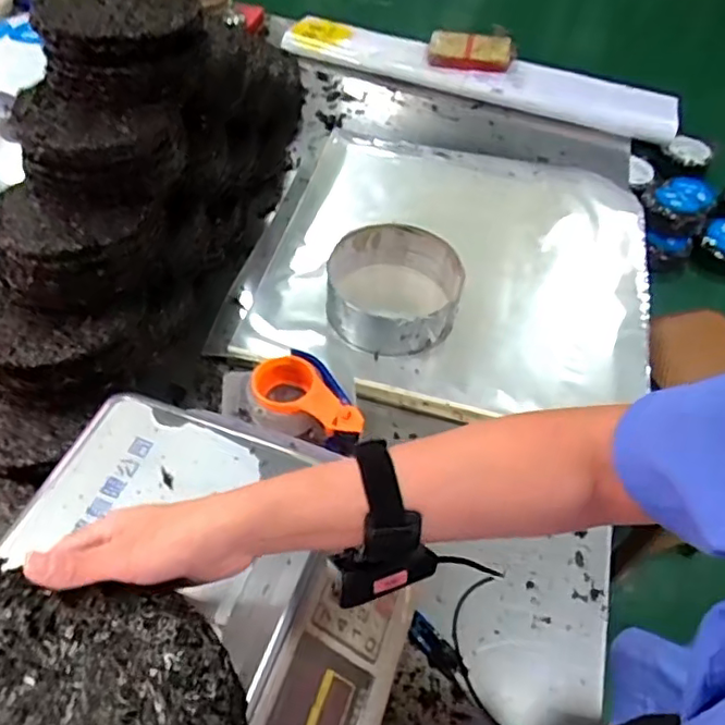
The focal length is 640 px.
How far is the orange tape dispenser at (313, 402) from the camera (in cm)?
79.6
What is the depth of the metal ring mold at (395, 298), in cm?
98.7
